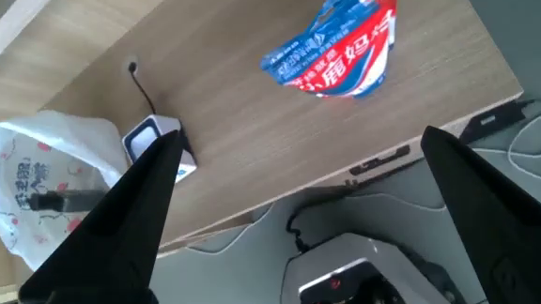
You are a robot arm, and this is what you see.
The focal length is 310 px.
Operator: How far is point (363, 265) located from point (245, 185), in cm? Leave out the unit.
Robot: 64
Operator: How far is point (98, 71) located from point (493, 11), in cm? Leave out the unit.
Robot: 120
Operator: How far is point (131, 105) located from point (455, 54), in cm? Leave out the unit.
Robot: 62
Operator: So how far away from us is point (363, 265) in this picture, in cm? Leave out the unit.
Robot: 97
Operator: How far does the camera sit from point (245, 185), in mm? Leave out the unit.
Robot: 524
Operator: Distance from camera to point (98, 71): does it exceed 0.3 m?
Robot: Yes
